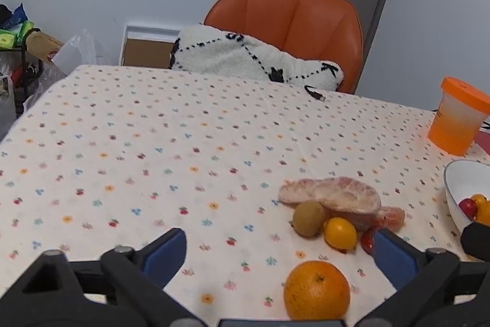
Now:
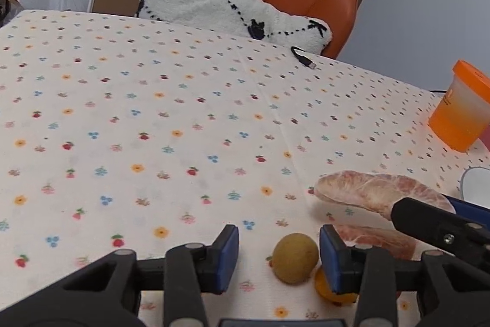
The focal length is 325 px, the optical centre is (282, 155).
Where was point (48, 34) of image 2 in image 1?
[106, 83]
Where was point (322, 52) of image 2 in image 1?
[336, 90]
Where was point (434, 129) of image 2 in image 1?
[432, 140]
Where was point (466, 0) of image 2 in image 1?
[466, 23]
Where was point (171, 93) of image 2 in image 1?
[211, 123]
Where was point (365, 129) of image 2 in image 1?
[367, 142]
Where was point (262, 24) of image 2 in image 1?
[280, 71]
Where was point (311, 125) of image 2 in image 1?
[322, 141]
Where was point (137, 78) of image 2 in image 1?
[183, 114]
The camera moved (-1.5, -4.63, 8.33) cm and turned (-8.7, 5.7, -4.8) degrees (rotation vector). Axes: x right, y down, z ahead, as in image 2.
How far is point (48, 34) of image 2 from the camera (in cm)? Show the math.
Match in image 1: (106, 83)
Lens distortion: too large to triangulate
Depth ≈ 26.3 cm
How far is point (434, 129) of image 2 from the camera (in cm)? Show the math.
Match in image 1: (432, 140)
Lens distortion: too large to triangulate
Depth ≈ 43.1 cm
